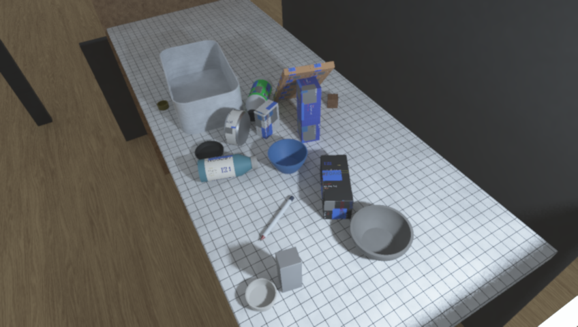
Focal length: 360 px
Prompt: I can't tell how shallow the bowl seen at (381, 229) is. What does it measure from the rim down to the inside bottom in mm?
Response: 41

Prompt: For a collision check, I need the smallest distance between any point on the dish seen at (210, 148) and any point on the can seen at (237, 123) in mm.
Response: 14

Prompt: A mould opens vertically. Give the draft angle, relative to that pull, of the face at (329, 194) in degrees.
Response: 90

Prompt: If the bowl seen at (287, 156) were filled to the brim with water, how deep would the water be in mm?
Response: 41

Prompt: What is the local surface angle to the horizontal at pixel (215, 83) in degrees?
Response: 0

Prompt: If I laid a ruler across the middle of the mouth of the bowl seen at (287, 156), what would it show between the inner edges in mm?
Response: 84

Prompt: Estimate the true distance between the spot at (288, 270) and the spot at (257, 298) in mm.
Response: 91

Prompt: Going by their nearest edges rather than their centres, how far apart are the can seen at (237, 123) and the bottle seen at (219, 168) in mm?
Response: 39

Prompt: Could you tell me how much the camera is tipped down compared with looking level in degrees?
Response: 46

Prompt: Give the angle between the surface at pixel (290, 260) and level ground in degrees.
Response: 0

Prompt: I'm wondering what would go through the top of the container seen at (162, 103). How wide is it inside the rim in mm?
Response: 25

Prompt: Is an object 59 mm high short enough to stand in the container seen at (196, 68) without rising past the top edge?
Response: Yes.

